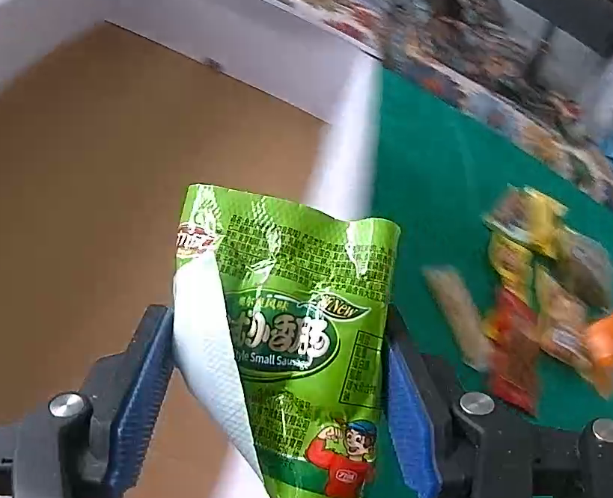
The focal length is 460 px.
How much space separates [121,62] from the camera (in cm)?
41.6

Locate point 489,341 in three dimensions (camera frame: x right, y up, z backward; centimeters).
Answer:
(16.5, -8.6, -39.0)

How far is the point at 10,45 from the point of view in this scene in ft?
0.968

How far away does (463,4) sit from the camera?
1.202m

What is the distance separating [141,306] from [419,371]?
0.744 ft

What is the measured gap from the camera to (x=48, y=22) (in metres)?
0.335

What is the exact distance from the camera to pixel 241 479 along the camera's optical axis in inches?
9.33

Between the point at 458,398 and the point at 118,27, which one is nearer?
the point at 458,398

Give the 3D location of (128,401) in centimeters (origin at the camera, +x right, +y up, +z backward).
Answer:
(-3.2, -2.9, -7.7)

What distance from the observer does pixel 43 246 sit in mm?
268

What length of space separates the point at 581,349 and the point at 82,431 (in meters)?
0.497

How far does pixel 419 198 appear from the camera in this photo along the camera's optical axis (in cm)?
49.7

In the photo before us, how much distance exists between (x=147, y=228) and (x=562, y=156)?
111.2cm

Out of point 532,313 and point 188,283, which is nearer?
point 188,283

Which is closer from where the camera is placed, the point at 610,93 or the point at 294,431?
the point at 294,431

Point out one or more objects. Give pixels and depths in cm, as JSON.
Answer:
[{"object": "green sausage packet", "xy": [302, 342], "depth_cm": 9.5}, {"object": "brown floor", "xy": [25, 208], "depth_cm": 27.6}, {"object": "table", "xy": [451, 163], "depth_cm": 58.3}]

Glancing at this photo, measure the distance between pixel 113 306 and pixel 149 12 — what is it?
0.333 meters

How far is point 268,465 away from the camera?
0.290ft
